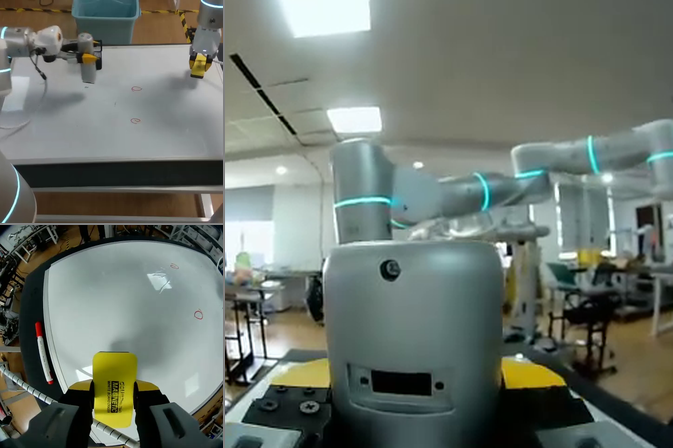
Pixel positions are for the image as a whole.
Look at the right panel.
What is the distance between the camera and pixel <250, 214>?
4.17 metres from the camera.
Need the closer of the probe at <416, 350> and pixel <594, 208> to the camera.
The nearer one is the probe at <416, 350>.
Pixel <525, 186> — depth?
Somewhere near 0.73 metres.
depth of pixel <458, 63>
That's 2.23 metres.
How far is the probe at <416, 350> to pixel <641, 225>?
About 5.78 metres.
